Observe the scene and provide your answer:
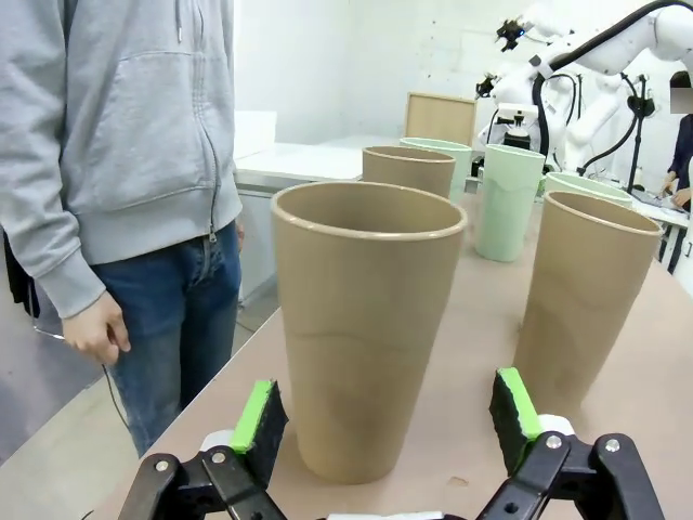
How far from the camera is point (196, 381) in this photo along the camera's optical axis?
757mm

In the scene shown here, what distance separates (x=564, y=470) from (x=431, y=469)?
0.16 meters

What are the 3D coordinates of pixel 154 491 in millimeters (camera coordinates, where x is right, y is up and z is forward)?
(-45, -52, 72)

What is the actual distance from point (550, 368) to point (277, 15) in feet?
7.36

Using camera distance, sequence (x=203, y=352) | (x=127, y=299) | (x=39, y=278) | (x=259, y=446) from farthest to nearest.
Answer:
(x=203, y=352)
(x=127, y=299)
(x=39, y=278)
(x=259, y=446)

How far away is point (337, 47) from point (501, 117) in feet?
8.83

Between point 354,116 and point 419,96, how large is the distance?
150.5 centimetres

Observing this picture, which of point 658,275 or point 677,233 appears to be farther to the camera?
point 677,233

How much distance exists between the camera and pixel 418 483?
0.686 feet

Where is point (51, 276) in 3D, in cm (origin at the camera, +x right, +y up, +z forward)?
(-36.7, -1.2, 38.7)

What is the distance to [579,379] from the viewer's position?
23.3 cm

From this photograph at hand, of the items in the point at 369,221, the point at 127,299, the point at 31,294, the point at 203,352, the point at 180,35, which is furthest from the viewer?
the point at 31,294

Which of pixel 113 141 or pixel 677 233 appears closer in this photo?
pixel 113 141

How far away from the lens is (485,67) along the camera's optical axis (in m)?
3.03

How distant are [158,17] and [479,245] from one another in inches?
21.93

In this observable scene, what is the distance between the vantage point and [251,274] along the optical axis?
226.1cm

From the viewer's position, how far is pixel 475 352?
0.34 m

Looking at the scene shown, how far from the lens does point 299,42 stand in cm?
218.1

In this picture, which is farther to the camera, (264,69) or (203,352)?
(264,69)

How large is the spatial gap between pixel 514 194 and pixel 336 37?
2.90m

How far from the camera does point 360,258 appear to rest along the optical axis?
136mm

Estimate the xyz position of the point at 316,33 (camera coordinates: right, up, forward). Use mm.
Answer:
(-221, 1641, 2409)

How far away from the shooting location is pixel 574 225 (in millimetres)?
197
